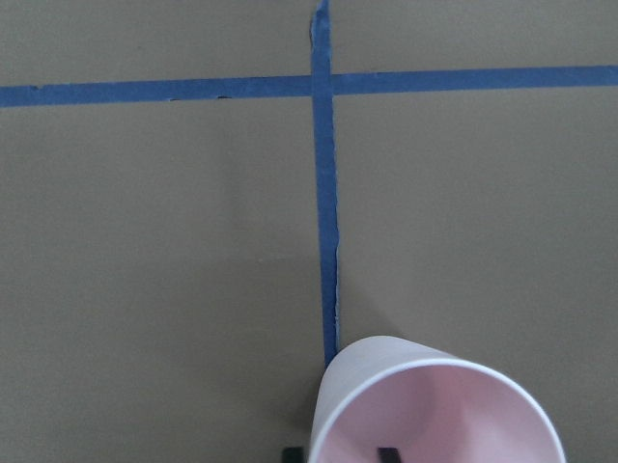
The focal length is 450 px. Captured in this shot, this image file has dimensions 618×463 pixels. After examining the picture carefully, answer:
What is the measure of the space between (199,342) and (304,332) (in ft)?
0.165

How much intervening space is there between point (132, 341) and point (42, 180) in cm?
8.8

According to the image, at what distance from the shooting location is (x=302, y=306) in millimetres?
216

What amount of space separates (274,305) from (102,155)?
10.9 cm

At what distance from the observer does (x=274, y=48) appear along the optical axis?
217mm

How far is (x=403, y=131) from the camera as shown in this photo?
0.218 metres

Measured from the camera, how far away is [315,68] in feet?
0.714

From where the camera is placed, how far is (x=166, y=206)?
0.215m

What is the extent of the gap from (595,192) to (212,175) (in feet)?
0.613

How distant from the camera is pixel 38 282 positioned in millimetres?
213

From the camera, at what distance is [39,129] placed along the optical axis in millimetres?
214

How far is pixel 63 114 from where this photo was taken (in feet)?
0.704

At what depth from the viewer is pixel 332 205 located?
217 mm

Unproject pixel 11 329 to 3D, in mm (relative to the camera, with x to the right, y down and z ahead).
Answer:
(-142, 45, 212)

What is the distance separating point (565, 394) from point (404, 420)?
0.080m

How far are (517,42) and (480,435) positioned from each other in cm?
18.8

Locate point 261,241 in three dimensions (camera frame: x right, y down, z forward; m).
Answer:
(-0.023, 0.004, 0.216)

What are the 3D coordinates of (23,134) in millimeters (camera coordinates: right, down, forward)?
(-137, -48, 214)
